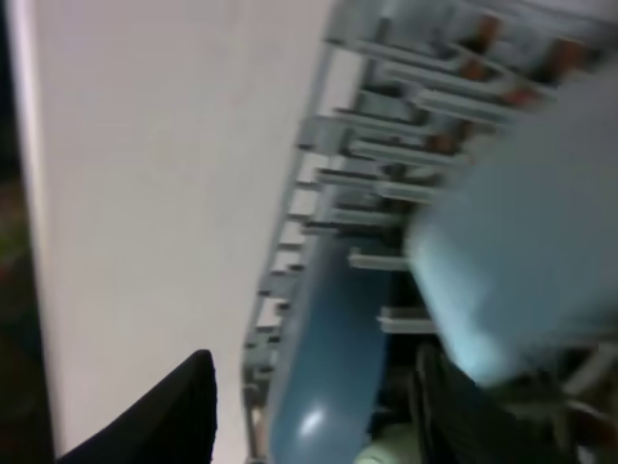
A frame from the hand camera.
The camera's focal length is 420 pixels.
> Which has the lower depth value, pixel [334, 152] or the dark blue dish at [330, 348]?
dark blue dish at [330, 348]
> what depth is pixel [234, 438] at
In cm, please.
86.3
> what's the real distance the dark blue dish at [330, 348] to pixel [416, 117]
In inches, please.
8.1
